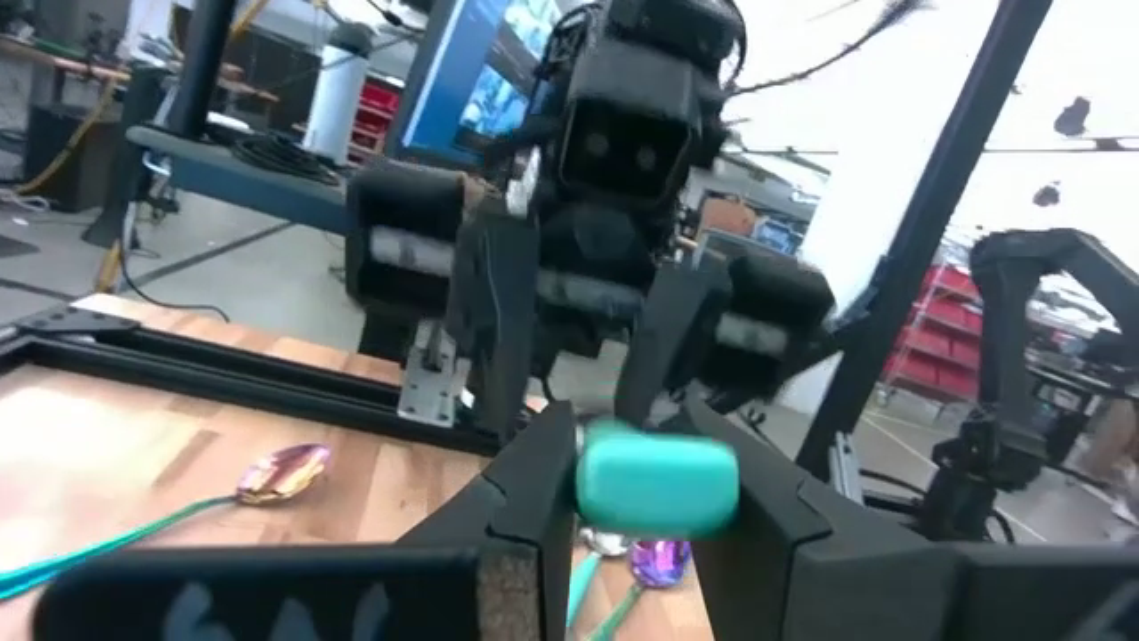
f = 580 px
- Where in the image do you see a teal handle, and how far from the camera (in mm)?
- (657,485), 74 mm
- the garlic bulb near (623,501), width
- Not visible.
